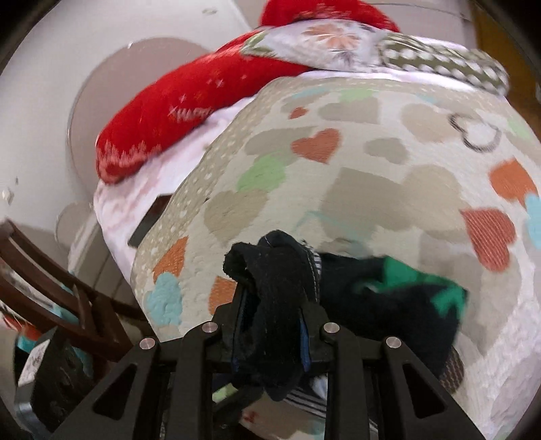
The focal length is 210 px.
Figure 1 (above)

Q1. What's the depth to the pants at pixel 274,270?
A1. 10.5 cm

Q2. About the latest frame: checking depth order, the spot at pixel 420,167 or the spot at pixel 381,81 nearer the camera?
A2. The spot at pixel 420,167

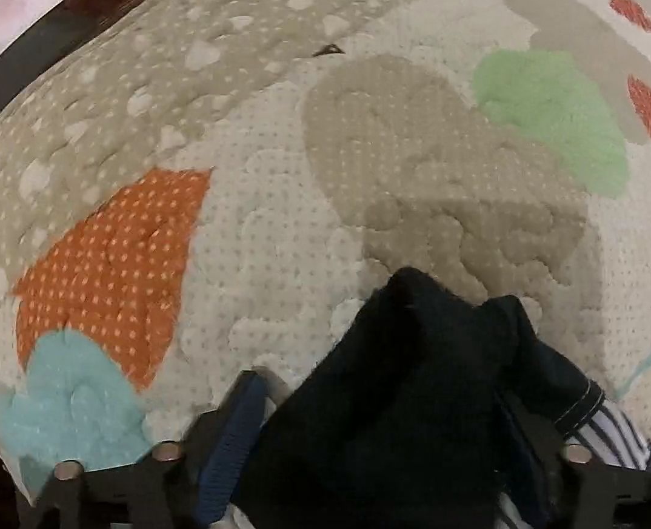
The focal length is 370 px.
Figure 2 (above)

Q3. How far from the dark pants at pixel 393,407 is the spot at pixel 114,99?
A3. 16.6 cm

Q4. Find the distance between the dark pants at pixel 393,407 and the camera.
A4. 10.0 cm

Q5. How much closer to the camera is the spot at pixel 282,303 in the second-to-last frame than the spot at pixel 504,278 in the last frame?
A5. 3.1 cm

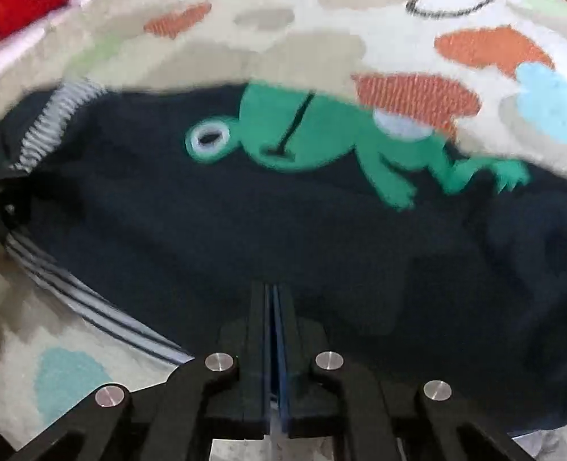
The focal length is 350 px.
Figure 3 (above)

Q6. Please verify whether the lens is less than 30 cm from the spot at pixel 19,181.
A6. Yep

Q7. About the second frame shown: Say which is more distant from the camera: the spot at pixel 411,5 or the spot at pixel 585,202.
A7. The spot at pixel 411,5

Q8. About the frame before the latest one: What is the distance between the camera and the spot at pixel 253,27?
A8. 15.0 cm

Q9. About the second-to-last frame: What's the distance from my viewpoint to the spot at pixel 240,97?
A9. 14.1 cm

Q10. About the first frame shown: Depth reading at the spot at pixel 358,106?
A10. 32.2 cm

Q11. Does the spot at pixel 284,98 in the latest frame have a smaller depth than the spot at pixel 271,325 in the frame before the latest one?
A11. Nope

